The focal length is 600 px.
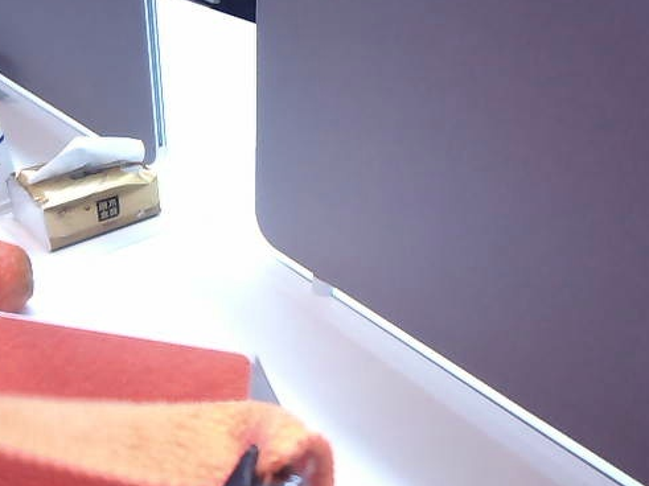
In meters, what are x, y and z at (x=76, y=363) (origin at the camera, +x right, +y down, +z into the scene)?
(-0.096, 0.047, 0.236)

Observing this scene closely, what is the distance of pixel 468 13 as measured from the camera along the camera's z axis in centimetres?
39.1

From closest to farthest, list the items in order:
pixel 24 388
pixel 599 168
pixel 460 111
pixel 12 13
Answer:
pixel 24 388 → pixel 599 168 → pixel 460 111 → pixel 12 13

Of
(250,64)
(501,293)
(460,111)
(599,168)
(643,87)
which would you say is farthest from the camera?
(250,64)

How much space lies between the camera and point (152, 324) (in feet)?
1.868

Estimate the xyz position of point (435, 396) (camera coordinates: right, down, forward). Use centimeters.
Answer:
(9.5, 13.1, 51.9)

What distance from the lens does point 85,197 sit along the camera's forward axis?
651 mm

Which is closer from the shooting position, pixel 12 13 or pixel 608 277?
pixel 608 277

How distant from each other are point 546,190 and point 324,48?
0.705ft

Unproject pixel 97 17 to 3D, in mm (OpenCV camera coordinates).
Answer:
(-285, -283, 749)

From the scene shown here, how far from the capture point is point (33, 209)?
646 mm

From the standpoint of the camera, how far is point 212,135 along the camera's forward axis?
3.154 feet

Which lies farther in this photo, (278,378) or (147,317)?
(147,317)

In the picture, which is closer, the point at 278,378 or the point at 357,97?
the point at 357,97

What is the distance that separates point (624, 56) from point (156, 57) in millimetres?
538

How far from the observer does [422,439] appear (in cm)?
47.9

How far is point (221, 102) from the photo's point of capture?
109.0 cm

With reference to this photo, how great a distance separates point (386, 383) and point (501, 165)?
0.720 feet

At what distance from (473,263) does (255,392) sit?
0.895 feet

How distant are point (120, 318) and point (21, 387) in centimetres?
34.2

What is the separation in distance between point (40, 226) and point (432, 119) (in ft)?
1.443

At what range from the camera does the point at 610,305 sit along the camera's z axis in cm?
39.9

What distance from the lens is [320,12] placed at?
47.9cm
